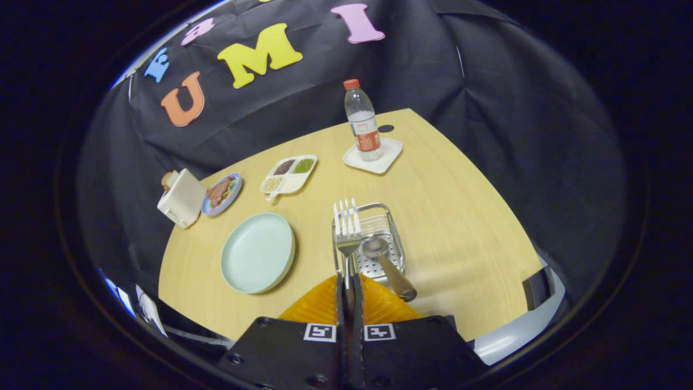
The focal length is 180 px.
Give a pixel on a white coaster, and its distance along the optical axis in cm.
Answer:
[380,164], 43.3 cm

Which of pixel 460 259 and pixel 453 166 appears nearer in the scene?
pixel 460 259

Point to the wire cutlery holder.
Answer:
(395,242)

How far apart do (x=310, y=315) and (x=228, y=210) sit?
56.0cm

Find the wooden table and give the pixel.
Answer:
(468, 225)

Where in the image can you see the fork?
[346, 228]

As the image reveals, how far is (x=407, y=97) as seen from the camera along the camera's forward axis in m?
0.733

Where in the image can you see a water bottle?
(362, 120)

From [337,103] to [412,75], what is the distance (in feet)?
1.318

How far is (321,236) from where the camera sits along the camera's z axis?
341 mm

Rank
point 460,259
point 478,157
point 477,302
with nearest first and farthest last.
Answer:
point 477,302 → point 460,259 → point 478,157

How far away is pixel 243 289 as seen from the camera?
0.262 metres

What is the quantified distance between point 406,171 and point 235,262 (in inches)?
18.02

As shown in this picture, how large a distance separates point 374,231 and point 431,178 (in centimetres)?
18.3

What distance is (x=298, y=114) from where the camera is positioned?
0.764m

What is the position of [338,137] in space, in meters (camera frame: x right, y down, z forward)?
(-0.031, -0.236, 0.625)

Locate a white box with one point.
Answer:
(181, 198)

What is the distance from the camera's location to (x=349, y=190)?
1.345 feet

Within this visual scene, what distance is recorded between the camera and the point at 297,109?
74.6cm

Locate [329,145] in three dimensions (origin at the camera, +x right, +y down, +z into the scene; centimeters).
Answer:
(-6.0, -19.3, 59.9)

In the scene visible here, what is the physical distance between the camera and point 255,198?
0.503m

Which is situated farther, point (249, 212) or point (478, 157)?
point (478, 157)

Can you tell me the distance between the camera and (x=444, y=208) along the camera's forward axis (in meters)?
0.299
